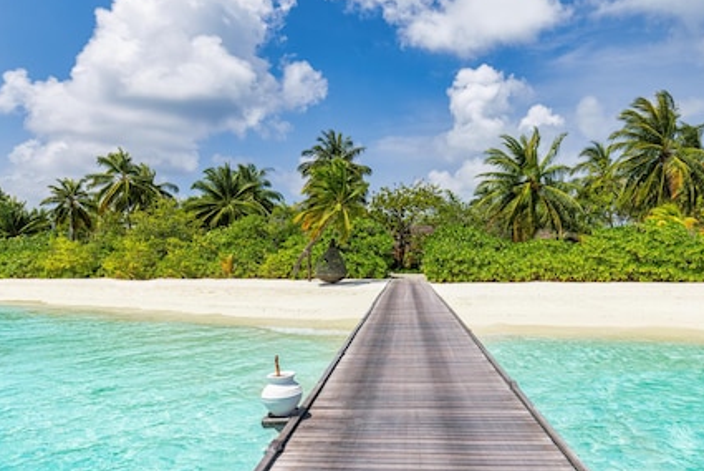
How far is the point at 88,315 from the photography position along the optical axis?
73.2 ft

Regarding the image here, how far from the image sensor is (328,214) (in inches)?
976

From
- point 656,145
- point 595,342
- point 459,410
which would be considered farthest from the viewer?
point 656,145

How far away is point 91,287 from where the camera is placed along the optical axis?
28.4 m

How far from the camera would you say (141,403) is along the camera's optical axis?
10.0m

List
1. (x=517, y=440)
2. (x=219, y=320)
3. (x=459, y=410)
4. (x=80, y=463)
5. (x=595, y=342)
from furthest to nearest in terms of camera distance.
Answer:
(x=219, y=320) → (x=595, y=342) → (x=80, y=463) → (x=459, y=410) → (x=517, y=440)

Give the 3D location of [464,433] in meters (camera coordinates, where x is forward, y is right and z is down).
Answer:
(5.55, 1.37, 2.37)

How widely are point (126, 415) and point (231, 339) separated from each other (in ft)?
20.6

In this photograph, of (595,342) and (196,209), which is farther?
(196,209)

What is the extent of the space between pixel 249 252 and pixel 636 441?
79.8 feet

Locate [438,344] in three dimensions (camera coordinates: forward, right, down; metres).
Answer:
(10.36, 1.97, 2.43)

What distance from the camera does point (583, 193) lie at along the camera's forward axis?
1468 inches

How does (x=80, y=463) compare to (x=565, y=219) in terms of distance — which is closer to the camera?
(x=80, y=463)

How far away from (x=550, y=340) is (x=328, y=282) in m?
13.2

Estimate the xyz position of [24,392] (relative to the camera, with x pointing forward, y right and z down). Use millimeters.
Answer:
(11272, -7248, 3471)

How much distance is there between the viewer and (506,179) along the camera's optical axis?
3000 centimetres

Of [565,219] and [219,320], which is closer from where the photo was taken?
[219,320]

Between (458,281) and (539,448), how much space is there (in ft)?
62.0

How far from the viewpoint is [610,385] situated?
9.63 m

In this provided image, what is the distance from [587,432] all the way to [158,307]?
20.2 m

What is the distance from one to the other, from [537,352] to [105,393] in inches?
415

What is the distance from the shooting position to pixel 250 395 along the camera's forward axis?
10.1 m

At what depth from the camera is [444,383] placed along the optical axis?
752 cm
